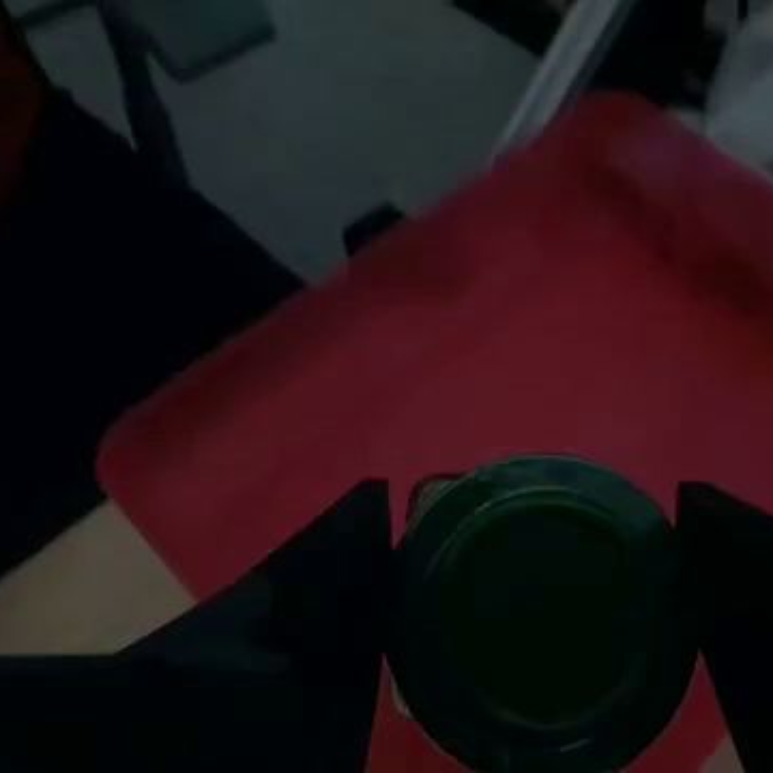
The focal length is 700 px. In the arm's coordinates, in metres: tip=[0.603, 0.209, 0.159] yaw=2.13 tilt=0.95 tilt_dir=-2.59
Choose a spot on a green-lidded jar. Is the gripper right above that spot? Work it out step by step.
Green-lidded jar: at (537, 578)
Where the gripper would land: (545, 509)
Offset right in the image ≈ -0.003 m
Offset up in the image ≈ -0.015 m
Image right, in the arm's axes = (cos(yaw), sin(yaw)) = (cos(2.13), sin(2.13)) = (-0.531, 0.848)
Image up, in the arm's axes = (-sin(yaw), cos(yaw)) = (-0.848, -0.531)
Move = offset right × image right + offset up × image up = -0.003 × (-0.531, 0.848) + (-0.015) × (-0.848, -0.531) = (0.014, 0.005) m
New position = tip + move = (0.603, 0.209) + (0.014, 0.005) = (0.617, 0.214) m
Length of the move = √(0.014² + 0.005²) = 0.015 m
Lined up (within 0.02 m)? 0.015 < 0.02, so yes
